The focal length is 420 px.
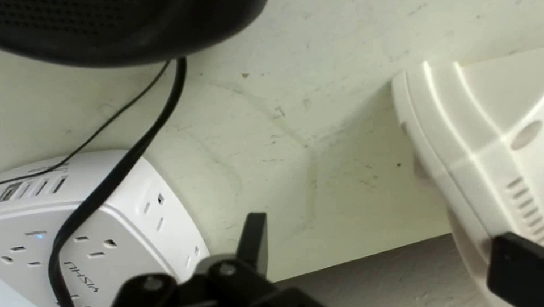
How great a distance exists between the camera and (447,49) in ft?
0.564

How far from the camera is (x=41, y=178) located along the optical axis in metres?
0.217

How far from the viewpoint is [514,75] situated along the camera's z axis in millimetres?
161

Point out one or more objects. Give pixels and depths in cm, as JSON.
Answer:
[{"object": "power strip", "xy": [108, 262], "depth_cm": 21.9}, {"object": "white nightstand", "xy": [328, 81], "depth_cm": 18.7}]

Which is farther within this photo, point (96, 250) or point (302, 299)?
point (96, 250)

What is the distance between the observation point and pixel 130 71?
0.639 feet

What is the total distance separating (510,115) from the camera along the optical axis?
0.490 feet

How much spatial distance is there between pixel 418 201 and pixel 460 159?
0.300 ft

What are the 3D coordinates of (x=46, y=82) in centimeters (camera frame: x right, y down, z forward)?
(-10.4, -3.3, 20.4)

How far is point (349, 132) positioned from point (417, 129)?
49 mm

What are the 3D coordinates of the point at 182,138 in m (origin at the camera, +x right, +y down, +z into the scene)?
(-0.045, -0.007, 0.217)

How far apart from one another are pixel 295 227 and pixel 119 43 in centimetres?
15.5

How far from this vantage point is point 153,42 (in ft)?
0.439

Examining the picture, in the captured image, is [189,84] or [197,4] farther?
[189,84]

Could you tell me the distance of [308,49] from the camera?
179 millimetres

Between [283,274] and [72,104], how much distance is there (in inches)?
6.61

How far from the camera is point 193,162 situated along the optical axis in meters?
0.227

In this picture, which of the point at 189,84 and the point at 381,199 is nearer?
the point at 189,84
